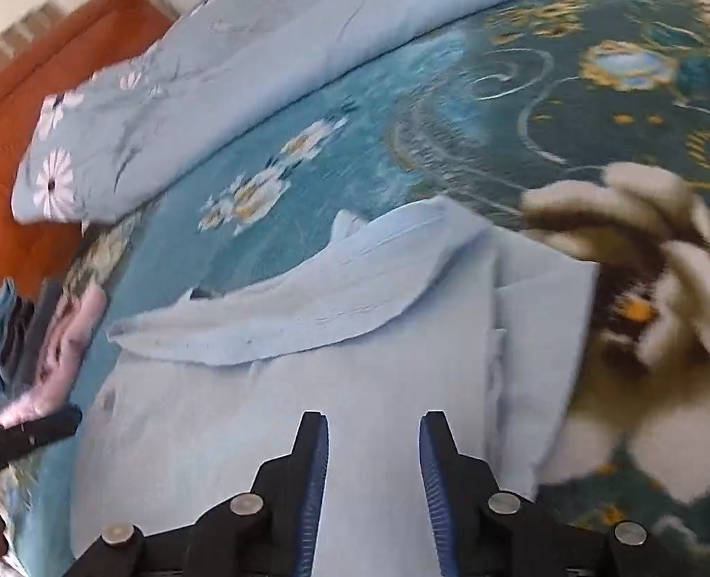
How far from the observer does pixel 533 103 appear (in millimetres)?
257

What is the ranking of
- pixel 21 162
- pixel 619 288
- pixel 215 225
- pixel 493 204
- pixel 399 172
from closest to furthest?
pixel 619 288, pixel 493 204, pixel 399 172, pixel 215 225, pixel 21 162

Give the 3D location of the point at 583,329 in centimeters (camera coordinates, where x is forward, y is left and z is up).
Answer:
(15.2, -9.1, -1.5)

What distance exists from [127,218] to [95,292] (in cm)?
31.0

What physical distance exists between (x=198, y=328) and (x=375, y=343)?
0.511 ft

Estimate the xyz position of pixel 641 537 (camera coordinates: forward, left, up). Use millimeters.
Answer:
(57, -55, -47)

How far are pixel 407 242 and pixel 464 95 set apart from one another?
177 millimetres

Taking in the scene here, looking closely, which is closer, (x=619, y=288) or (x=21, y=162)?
(x=619, y=288)

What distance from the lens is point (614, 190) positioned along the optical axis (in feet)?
0.59

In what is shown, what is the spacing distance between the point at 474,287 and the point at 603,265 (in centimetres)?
6.0

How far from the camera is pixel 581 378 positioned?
144 mm

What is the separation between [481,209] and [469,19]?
330 millimetres

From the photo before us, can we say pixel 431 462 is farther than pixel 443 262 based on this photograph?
No

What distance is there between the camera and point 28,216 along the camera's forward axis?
0.81 m

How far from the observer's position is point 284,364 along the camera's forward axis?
22.9 cm

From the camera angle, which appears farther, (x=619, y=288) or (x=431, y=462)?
(x=619, y=288)

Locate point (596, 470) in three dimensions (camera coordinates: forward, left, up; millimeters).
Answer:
(121, -84, -63)

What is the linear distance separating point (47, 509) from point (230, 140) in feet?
1.94

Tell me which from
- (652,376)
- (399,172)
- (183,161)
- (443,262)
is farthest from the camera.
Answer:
(183,161)

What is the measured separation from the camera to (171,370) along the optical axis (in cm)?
29.3

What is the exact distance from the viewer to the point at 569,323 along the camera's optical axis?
15.6 cm

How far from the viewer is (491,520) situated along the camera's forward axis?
0.227 feet

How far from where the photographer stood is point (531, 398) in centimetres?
14.7
